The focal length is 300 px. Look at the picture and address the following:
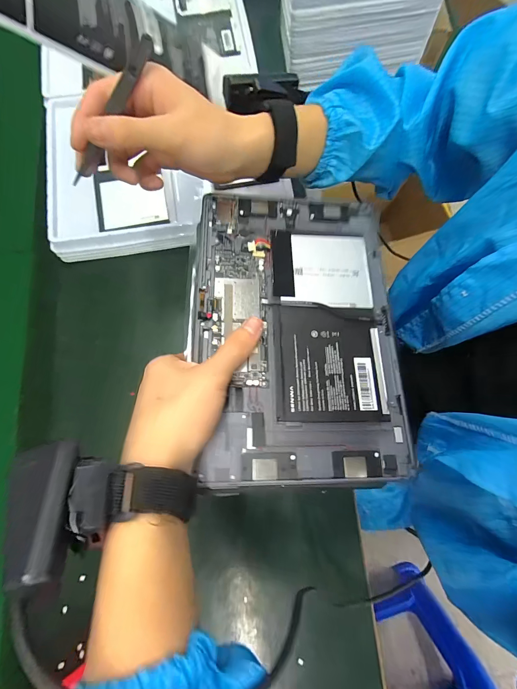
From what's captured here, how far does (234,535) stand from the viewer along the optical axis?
34.8cm

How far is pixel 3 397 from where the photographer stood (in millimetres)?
467

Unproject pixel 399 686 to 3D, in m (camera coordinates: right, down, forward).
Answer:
(0.401, 0.972, 0.861)

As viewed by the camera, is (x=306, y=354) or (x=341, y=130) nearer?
(x=306, y=354)

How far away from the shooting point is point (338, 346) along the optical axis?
25.5 cm

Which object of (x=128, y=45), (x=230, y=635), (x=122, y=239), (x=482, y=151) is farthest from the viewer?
(x=122, y=239)

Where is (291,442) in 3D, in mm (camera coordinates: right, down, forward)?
(25, 74, 229)

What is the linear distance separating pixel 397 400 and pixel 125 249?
379 mm

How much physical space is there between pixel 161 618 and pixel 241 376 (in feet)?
0.48

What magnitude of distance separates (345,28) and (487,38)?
0.36 metres

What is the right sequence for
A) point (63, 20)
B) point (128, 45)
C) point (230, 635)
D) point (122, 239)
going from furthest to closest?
point (122, 239), point (230, 635), point (128, 45), point (63, 20)

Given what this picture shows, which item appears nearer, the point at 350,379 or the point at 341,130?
the point at 350,379

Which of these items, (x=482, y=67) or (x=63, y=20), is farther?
(x=482, y=67)

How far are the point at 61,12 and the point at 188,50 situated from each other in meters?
0.12

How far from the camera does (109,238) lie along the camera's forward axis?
39.1cm

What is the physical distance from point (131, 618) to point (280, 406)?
145 mm

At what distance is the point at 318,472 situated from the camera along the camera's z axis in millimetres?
223

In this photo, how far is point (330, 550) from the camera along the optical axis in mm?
345

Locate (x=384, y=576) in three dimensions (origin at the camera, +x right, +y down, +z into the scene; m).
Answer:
(0.386, 0.712, 0.933)

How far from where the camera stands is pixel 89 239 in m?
0.39

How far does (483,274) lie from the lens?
0.23m

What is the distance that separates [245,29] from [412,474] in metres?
0.66

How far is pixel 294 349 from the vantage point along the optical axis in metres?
0.25
